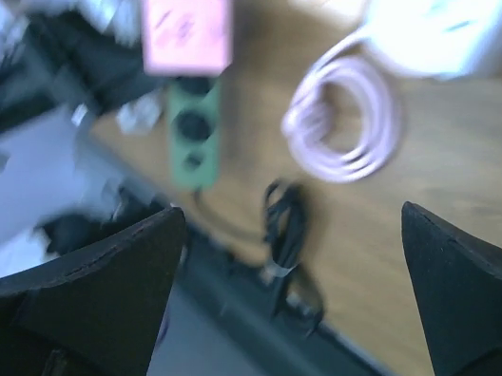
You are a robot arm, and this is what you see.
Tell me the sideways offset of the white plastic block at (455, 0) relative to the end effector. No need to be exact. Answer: Estimate: 7 cm to the right.
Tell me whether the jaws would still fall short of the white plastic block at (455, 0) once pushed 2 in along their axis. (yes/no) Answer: Yes.
